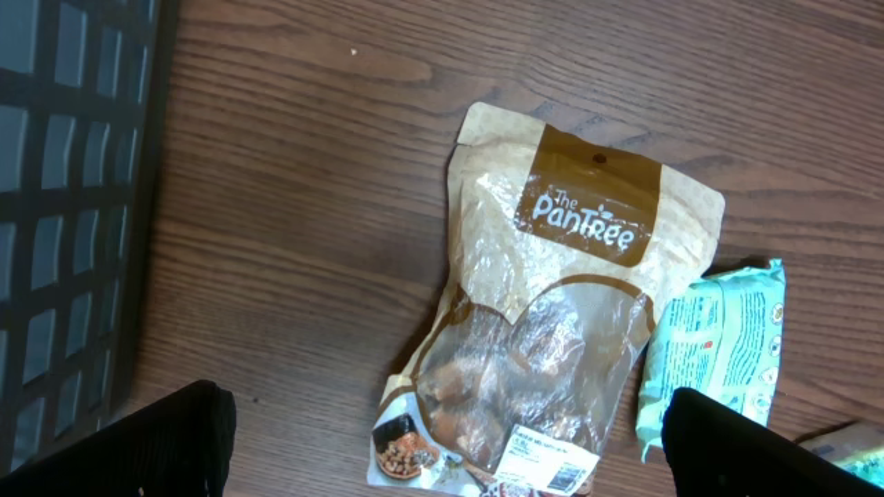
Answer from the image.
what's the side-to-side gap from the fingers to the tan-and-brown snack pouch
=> Roughly 2.9 inches to the right.
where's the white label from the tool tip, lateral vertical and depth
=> It needs 2.3 inches to the right, 5.7 inches down and 3.9 inches forward.
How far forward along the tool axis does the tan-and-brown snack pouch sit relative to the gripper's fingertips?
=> About 5.6 inches, forward only.
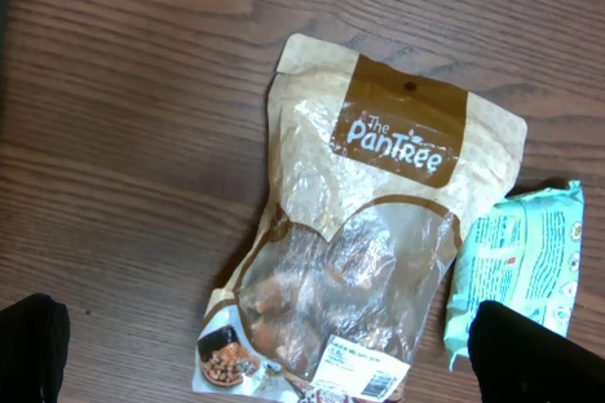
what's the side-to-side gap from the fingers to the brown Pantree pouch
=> Roughly 2.9 inches to the right.
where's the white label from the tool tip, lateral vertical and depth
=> It needs 2.3 inches to the right, 5.7 inches down and 4.0 inches forward.
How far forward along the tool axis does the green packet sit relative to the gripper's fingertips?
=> About 5.4 inches, forward only.
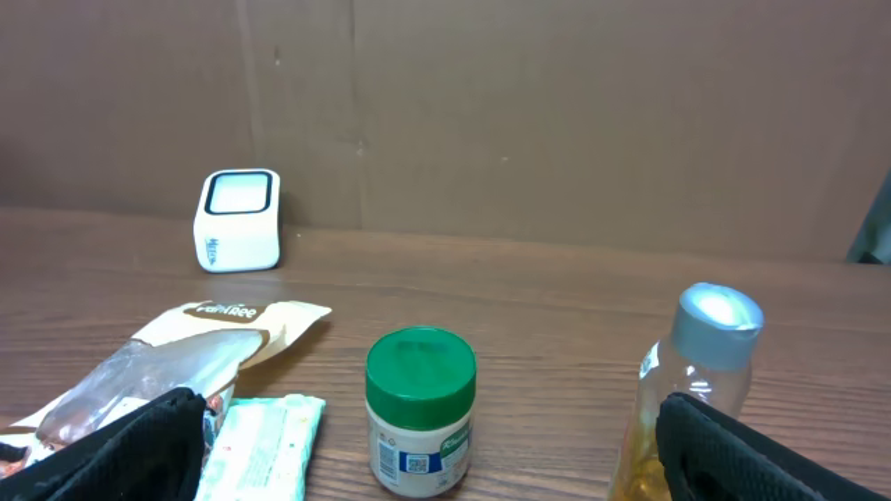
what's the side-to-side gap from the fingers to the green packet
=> Roughly 4.3 inches to the left.
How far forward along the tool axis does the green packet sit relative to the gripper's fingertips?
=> About 4.5 inches, forward only.
